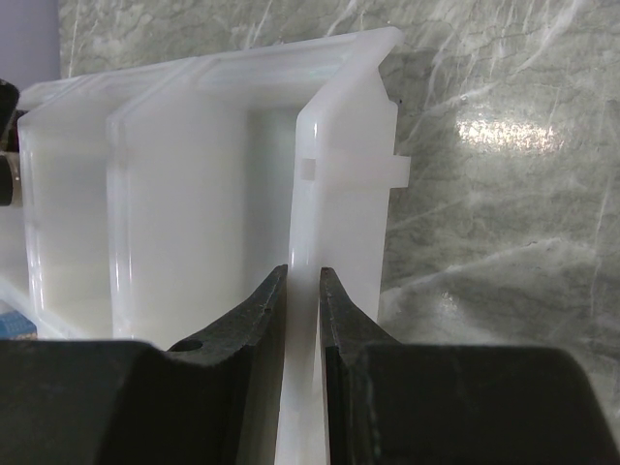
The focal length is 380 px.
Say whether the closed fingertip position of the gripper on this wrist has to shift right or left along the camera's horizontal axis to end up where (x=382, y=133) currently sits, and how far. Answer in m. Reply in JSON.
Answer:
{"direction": "right", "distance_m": 0.033}

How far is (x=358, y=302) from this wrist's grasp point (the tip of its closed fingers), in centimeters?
3.6

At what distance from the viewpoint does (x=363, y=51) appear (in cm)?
15.6

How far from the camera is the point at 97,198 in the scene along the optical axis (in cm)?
28.7

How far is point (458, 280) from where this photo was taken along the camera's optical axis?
6.87 inches

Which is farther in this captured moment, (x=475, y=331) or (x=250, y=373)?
(x=475, y=331)

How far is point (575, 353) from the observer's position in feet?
0.494

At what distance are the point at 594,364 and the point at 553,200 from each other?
66 millimetres

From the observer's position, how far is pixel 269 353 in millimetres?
90

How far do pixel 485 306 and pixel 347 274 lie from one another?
0.066m

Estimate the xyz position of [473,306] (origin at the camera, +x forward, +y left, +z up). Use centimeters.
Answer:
(17.2, -7.1, -3.4)

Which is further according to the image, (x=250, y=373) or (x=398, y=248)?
(x=398, y=248)

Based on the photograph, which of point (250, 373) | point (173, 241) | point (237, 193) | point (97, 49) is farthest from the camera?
point (97, 49)

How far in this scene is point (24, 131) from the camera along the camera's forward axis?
9.67 inches

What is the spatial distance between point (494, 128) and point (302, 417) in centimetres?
13.7

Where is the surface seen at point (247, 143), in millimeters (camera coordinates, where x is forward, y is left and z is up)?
(234, 43, 54)

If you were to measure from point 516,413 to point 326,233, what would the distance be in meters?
0.107

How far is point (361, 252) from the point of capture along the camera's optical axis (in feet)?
0.539

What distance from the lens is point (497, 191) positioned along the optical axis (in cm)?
16.1

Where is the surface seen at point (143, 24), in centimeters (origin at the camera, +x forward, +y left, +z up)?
(29.4, 13.5, 16.1)

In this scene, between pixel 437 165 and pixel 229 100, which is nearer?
pixel 437 165

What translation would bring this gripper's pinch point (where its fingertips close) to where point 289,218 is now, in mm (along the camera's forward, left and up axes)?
(75, 11, 26)

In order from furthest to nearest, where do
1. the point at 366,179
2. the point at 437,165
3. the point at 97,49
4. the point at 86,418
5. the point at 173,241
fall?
the point at 97,49 → the point at 173,241 → the point at 437,165 → the point at 366,179 → the point at 86,418

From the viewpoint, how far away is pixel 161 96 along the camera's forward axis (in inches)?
7.48

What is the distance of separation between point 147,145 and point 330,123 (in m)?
0.108

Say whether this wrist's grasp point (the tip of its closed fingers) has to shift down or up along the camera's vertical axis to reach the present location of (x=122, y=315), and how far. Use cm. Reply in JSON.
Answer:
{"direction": "down", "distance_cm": 2.5}

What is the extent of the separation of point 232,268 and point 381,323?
101 mm
